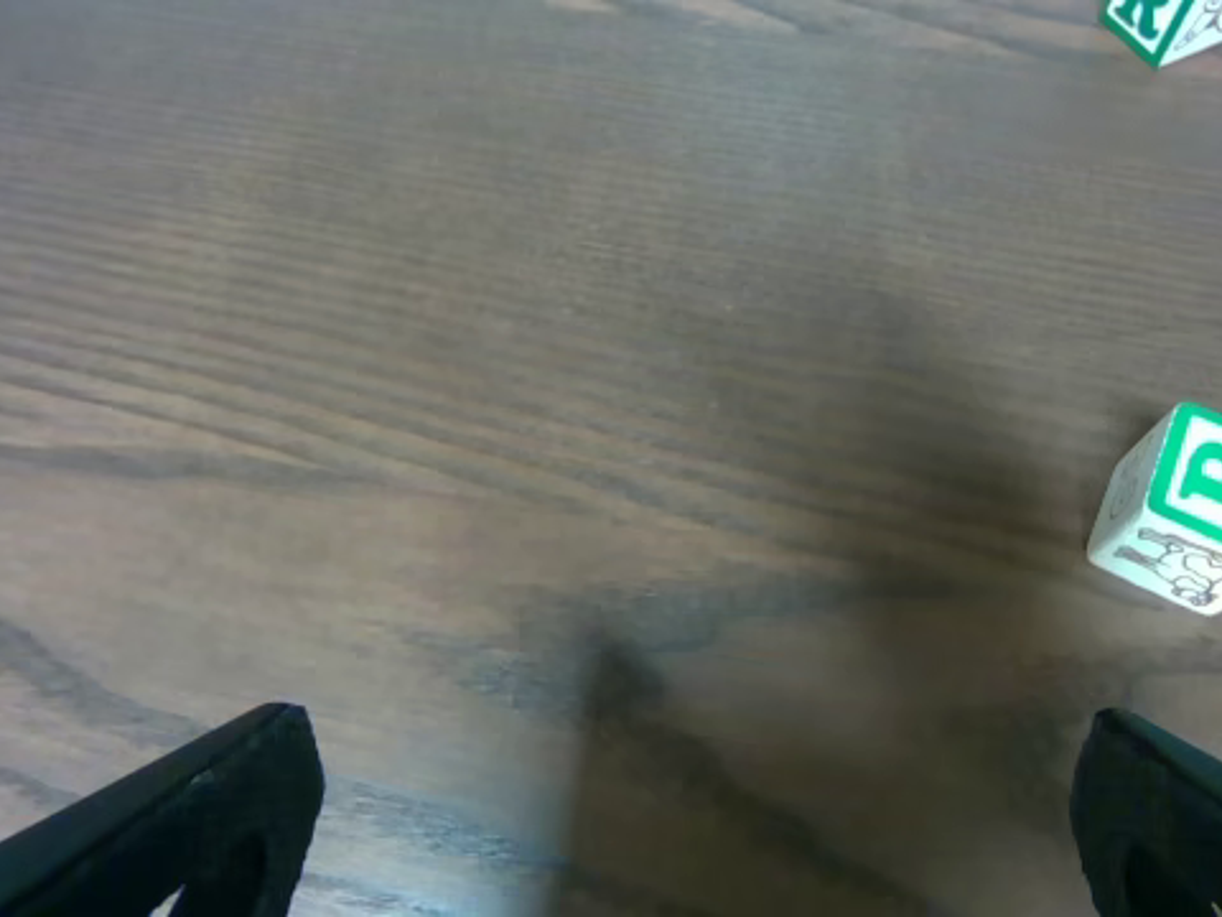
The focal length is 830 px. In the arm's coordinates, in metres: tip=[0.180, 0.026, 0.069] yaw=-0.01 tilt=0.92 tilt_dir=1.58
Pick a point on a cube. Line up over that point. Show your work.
Cube: pixel (1200, 531)
Where the gripper would land: (689, 804)
Offset right in the picture ≈ 0.101 m
Offset up in the picture ≈ 0.049 m
Picture right, in the arm's axes = (cos(yaw), sin(yaw)) = (cos(-0.01), sin(-0.01)) = (1.000, -0.010)
Picture up, in the arm's axes = (-sin(yaw), cos(yaw)) = (0.010, 1.000)
Move = offset right × picture right + offset up × picture up = 0.101 × (1.000, -0.010) + 0.049 × (0.010, 1.000) = (0.101, 0.048) m
Target = tip + move = (0.180, 0.026) + (0.101, 0.048) = (0.281, 0.074) m
Length of the move = √(0.101² + 0.048²) = 0.112 m
Already lined up (within 0.02 m)? 0.112 ≥ 0.02, so no
